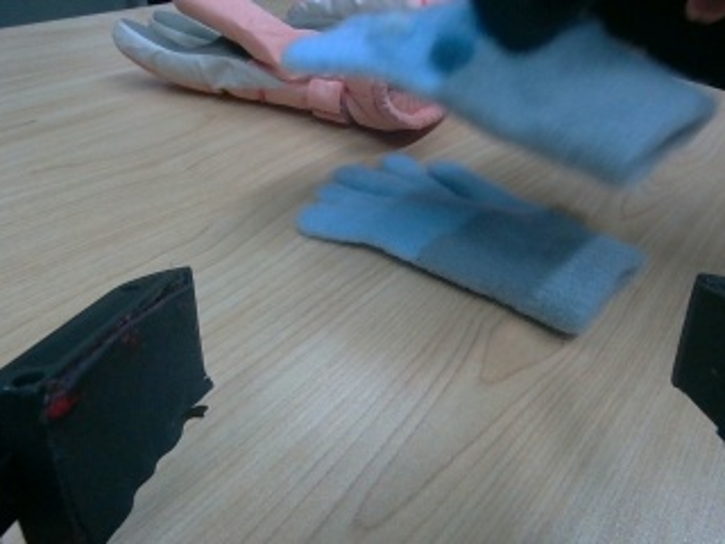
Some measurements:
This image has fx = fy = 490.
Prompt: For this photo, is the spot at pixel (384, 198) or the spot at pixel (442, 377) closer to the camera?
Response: The spot at pixel (442, 377).

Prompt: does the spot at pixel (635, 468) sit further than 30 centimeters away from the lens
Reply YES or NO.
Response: NO.

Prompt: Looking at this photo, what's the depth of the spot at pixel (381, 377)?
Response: 15.4 centimeters.

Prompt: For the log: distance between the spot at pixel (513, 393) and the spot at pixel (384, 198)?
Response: 10.1 centimeters.

